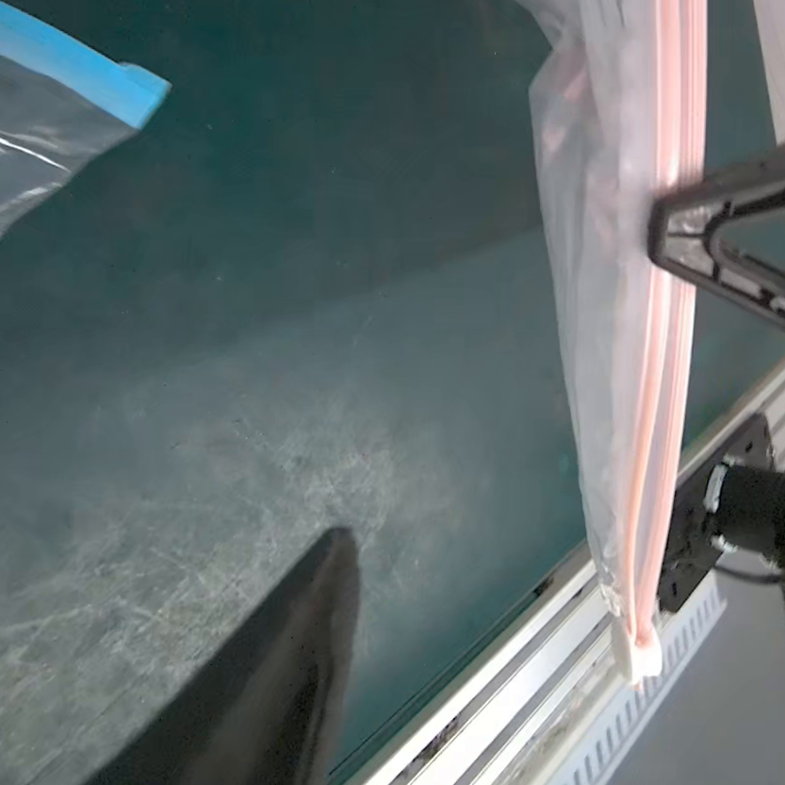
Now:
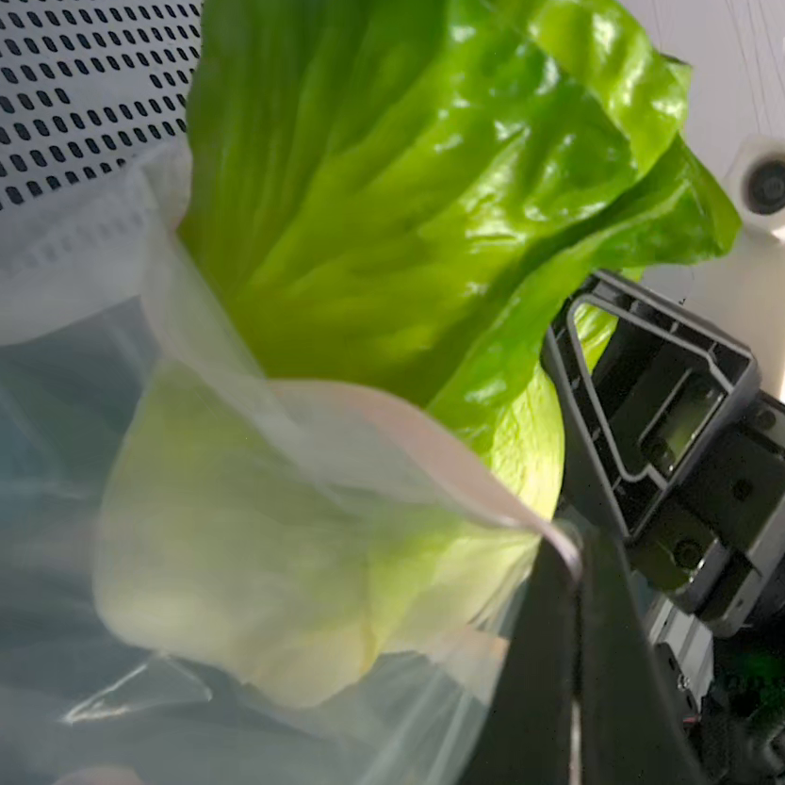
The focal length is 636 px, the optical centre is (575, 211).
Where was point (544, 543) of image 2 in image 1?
moved
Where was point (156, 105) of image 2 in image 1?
out of view
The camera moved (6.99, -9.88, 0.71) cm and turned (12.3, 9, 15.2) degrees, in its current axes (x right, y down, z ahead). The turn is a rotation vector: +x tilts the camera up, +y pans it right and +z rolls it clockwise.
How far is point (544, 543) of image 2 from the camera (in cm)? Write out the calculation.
In image 1: it moved, so can't triangulate
Estimated depth ≈ 8.6 cm
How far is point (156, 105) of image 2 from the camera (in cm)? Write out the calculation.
In image 1: out of view, so can't triangulate
Estimated depth ≈ 41.3 cm
